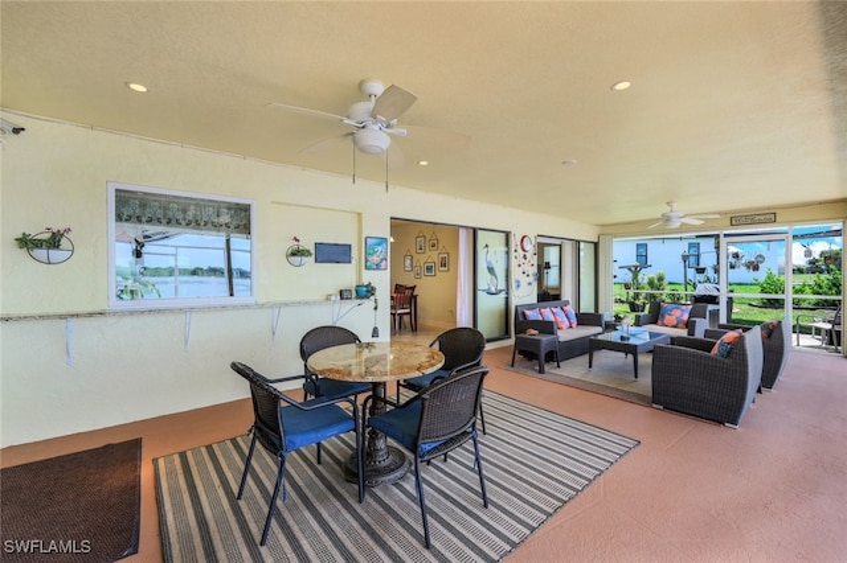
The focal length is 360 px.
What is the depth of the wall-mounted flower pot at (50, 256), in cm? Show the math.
Endpoints: (27, 253), (73, 254)
True size: about 35.0 cm
Size in the image = sqrt((73 - 27)^2 + (254 - 253)^2) = 46 px
Distance = focal length * true size / size in the image = 360 * 35.0 / 46 = 273.9 cm
